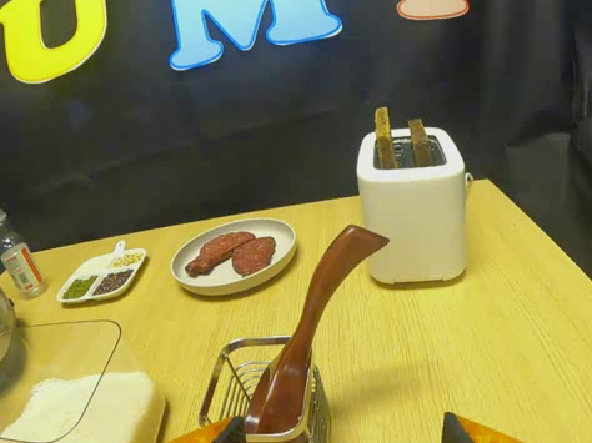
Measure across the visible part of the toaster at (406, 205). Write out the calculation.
Physical size ≈ 11.5 cm
Edge pixels: (362, 208), (464, 202)
Apparent size = √((464 − 362)² + (208 − 202)²) = 102 px
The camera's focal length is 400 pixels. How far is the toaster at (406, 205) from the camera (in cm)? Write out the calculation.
Depth = focal length × physical size ÷ apparent size = 400 × 11.5 ÷ 102 = 45.1 cm
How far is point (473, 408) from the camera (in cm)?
31.5
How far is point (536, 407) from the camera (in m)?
0.299
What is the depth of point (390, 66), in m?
0.712
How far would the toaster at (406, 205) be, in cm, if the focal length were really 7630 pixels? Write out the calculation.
Depth = focal length × physical size ÷ apparent size = 7630 × 11.5 ÷ 102 = 860.2 cm
